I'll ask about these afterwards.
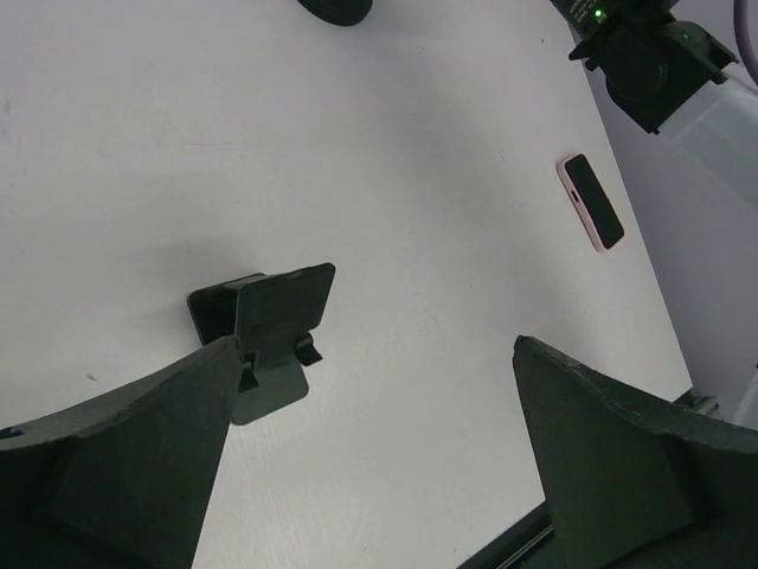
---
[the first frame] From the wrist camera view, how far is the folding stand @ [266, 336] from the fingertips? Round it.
18 cm.
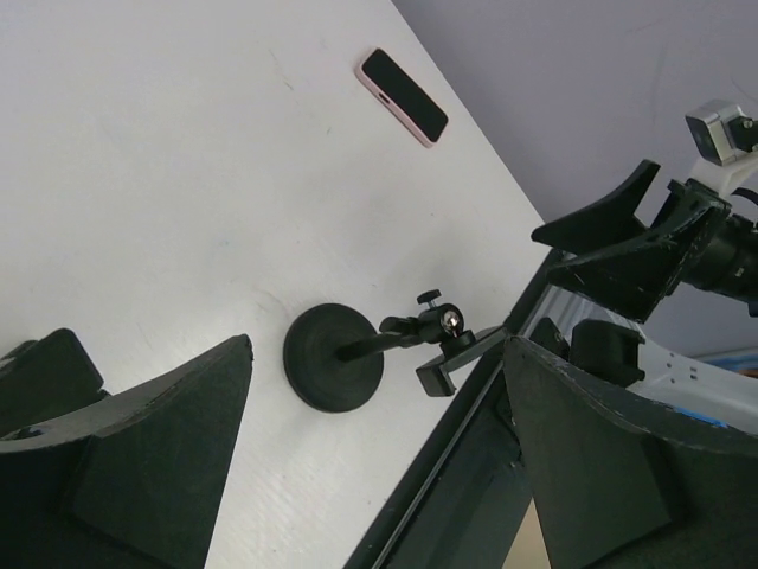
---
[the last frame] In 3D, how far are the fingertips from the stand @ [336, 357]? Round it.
32 cm.
